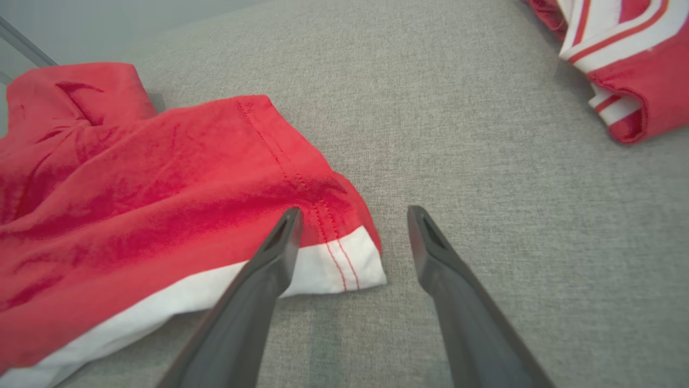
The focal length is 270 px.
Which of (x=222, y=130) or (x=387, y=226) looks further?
(x=222, y=130)

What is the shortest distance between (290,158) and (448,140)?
0.09 m

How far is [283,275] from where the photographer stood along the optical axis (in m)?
0.08

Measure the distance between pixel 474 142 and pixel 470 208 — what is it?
3.8cm

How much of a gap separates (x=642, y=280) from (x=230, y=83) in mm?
273

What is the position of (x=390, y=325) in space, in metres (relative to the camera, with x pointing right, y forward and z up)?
(0.019, 0.113, -0.056)

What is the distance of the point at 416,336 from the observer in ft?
0.36

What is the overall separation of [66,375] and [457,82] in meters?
0.28

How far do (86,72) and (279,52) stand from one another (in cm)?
15.6

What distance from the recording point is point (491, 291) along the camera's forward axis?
10.9 centimetres

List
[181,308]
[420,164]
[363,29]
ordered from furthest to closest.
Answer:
[363,29] → [420,164] → [181,308]

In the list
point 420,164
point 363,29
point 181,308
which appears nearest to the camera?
point 181,308

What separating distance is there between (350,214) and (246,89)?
15.1cm

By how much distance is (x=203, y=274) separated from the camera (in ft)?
0.37

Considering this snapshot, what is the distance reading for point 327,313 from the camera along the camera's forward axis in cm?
12.0

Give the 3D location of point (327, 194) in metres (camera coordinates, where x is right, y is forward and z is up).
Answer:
(-0.009, 0.125, -0.001)

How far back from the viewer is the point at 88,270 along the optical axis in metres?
0.13

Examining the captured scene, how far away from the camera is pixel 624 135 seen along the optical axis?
120 mm

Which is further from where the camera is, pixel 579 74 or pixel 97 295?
pixel 579 74

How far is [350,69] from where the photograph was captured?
19.1cm

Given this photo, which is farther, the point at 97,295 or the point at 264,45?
the point at 264,45

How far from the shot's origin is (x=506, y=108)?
146mm

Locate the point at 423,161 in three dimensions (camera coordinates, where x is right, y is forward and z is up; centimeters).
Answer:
(4.1, 14.2, 1.7)
